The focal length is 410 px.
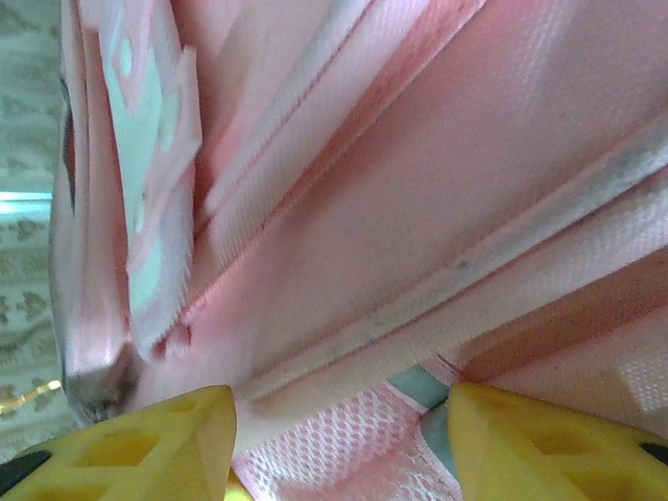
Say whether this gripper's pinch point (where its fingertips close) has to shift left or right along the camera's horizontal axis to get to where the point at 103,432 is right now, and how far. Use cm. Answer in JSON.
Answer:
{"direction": "left", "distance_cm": 4.2}

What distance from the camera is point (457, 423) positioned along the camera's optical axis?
0.273ft

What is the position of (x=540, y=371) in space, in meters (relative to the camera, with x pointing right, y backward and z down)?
(0.039, -0.078, 0.023)

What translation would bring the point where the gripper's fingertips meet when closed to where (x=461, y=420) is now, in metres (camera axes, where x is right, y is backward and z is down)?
(0.024, 0.013, -0.002)

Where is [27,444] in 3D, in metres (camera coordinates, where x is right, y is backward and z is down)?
(-0.452, -0.589, 0.283)

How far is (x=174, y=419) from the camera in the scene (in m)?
0.075

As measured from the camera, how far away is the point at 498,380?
0.083 meters

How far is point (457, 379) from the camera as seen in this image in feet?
0.288

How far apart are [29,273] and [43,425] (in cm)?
24.3

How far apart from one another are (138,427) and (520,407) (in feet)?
0.229

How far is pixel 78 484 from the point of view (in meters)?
0.059

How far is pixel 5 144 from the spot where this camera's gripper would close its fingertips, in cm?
71.5

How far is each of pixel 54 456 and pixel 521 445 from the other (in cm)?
7.4

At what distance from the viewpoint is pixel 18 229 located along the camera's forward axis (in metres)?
0.686

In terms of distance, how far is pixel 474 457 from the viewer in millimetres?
76

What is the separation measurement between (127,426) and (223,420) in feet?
0.060

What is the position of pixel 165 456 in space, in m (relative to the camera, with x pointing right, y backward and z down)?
(-0.027, -0.063, 0.032)

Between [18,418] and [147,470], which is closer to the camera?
[147,470]

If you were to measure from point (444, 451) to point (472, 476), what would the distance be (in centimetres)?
1.3

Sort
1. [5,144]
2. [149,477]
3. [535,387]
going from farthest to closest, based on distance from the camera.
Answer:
[5,144] > [535,387] > [149,477]

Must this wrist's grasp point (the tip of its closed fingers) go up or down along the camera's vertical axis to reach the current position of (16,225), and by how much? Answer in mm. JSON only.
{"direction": "up", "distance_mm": 77}

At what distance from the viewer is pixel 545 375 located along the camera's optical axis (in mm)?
77

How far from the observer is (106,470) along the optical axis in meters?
0.060

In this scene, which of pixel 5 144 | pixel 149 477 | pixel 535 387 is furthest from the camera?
pixel 5 144

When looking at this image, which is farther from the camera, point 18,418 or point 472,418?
point 18,418

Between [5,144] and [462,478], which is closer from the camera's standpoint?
[462,478]
